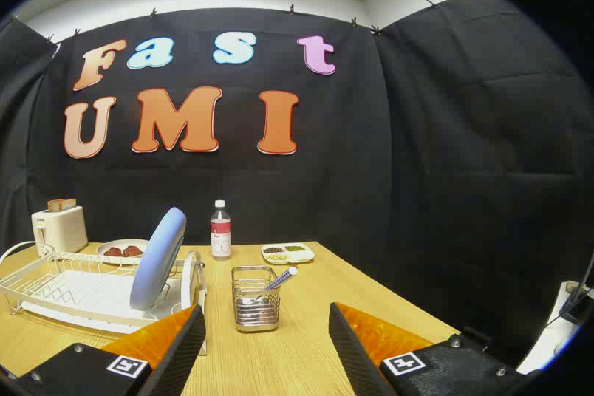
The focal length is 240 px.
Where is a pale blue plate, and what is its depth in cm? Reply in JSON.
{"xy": [159, 258], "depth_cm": 27.3}
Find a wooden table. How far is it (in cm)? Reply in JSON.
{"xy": [265, 384], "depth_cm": 20.7}
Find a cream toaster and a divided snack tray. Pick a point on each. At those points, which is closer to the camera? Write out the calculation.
Cream toaster: at (58, 228), depth ≈ 53.2 cm
Divided snack tray: at (288, 253), depth ≈ 70.2 cm
Depths: 53.2 < 70.2
Answer: cream toaster
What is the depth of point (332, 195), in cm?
92.5
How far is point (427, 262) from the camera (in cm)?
76.1
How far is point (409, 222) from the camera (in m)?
0.847
